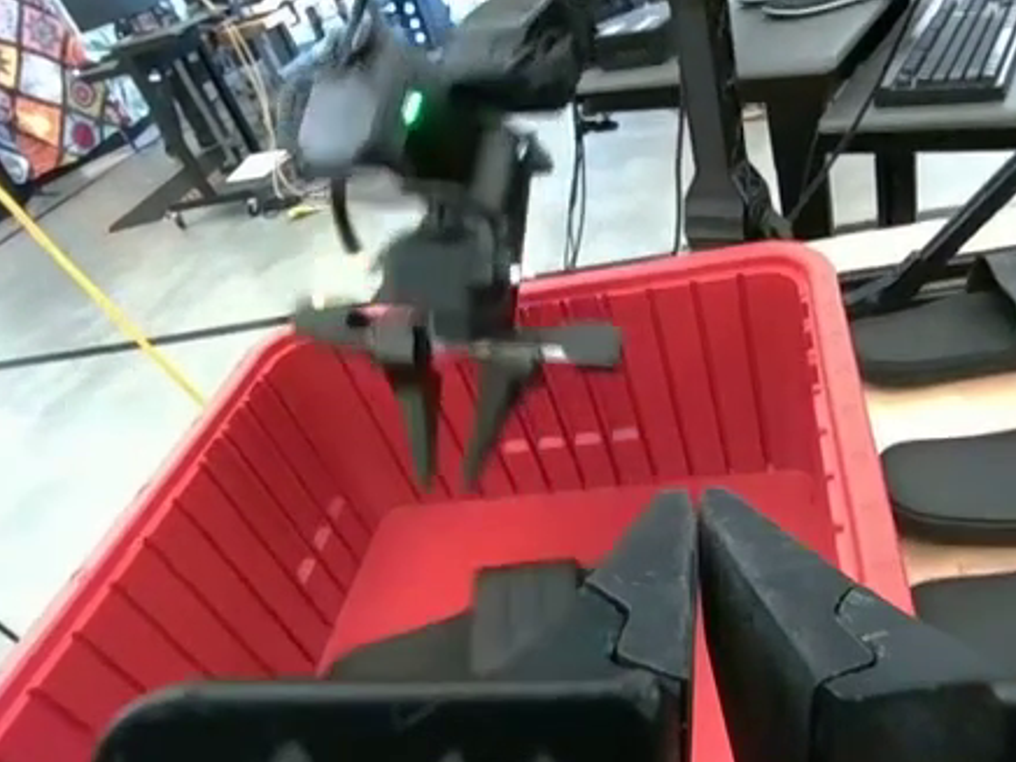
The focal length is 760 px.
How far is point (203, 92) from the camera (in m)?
4.162
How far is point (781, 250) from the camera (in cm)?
51.7
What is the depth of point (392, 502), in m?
0.696
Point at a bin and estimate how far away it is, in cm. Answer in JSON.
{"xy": [283, 555], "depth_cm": 56.1}
